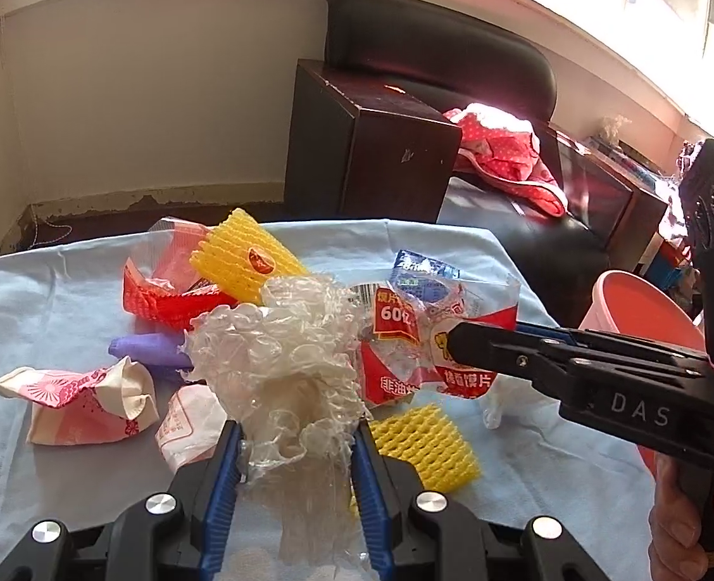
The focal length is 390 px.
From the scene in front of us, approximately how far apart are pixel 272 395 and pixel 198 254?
13.3 centimetres

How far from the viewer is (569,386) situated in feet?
0.360

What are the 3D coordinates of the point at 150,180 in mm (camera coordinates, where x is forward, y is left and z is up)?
(1184, 698, 400)

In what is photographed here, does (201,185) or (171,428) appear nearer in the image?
(171,428)

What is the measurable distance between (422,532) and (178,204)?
4.589 ft

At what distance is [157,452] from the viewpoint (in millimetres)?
172

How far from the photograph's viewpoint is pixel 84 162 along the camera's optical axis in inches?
40.54

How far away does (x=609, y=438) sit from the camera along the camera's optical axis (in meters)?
0.237

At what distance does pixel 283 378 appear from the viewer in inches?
4.30

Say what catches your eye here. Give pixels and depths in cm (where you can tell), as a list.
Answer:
- crumpled clear plastic wrap [282,360]
- orange-red bin [640,315]
- dark wooden cabinet [364,151]: 57.7 cm
- larger yellow foam net [244,265]
- red wrapper [168,296]: 21.3 cm

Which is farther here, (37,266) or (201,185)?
(201,185)

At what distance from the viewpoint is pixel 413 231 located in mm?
373

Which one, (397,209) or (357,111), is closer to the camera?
(357,111)

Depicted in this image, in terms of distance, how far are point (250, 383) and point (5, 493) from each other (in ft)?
0.557

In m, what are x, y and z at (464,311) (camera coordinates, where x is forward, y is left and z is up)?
(0.168, -0.048, -0.008)

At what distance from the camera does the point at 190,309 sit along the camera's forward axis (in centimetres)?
21.4

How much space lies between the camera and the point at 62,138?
0.937 m

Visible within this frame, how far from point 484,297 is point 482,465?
10.7cm
